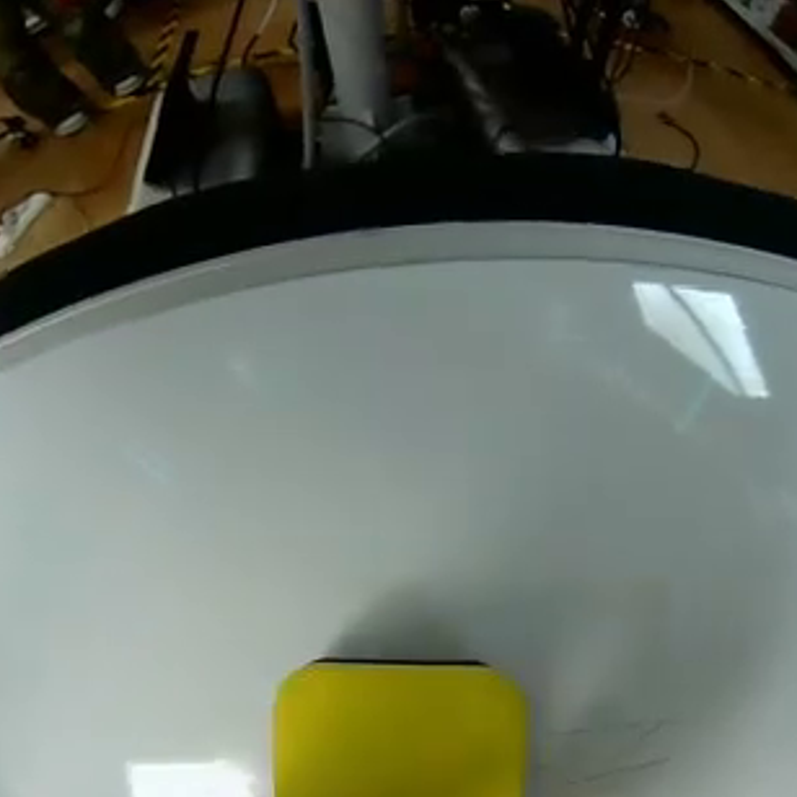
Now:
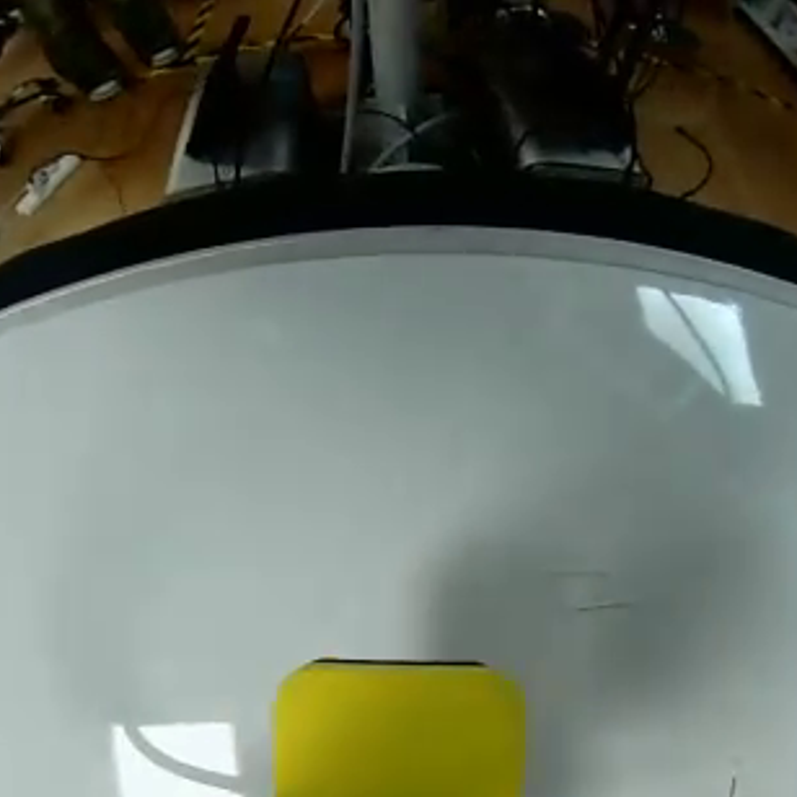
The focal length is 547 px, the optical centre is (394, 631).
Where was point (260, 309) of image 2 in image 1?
[141, 375]
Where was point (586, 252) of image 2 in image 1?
[577, 246]
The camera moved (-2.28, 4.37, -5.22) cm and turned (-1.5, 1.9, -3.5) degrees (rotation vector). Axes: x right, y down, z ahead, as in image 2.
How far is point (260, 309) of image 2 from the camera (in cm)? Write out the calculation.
In image 1: (141, 375)
Lens distortion: too large to triangulate
Depth by eye ≈ 18.9 cm
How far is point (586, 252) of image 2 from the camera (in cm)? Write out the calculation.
In image 1: (577, 246)
Lens distortion: too large to triangulate
Depth by eye ≈ 18.4 cm
